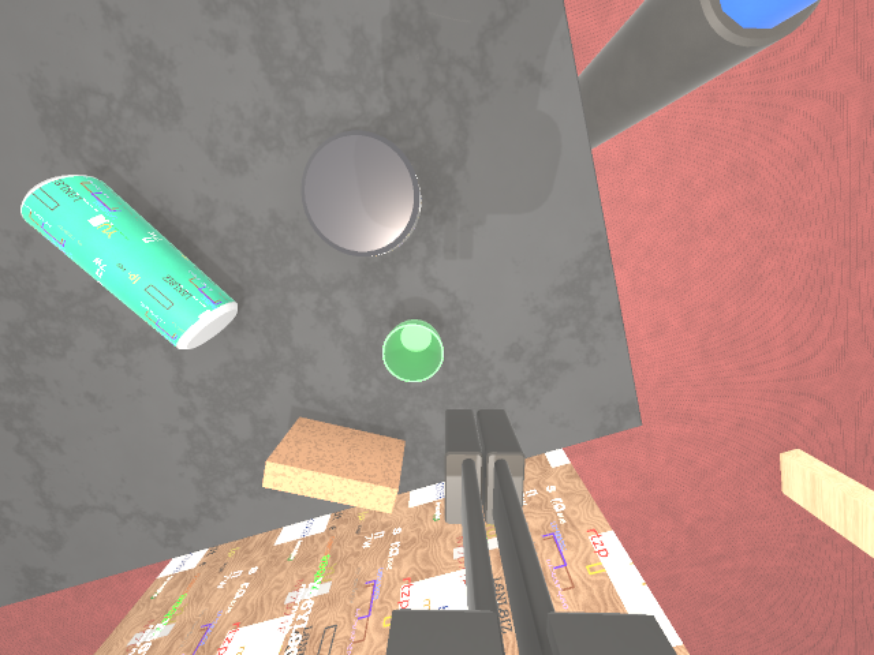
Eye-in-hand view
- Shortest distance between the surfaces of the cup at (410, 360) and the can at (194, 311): 13 cm
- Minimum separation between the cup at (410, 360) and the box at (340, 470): 8 cm
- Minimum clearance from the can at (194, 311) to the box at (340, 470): 10 cm
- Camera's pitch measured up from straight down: 15 degrees
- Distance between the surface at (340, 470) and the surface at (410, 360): 10 cm
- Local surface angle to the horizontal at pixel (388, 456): 90 degrees
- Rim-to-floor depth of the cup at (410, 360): 4 cm
